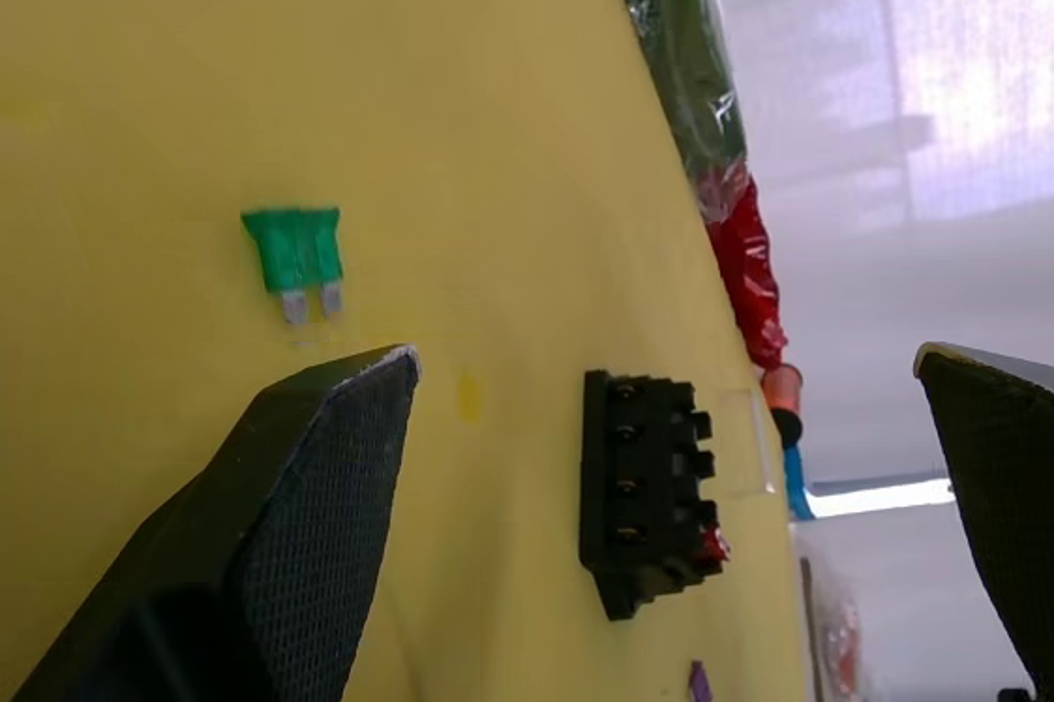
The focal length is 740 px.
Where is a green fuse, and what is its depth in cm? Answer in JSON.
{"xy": [297, 254], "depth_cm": 11.9}
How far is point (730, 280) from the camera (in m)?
0.583
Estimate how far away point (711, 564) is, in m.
0.218
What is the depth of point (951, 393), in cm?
9.3
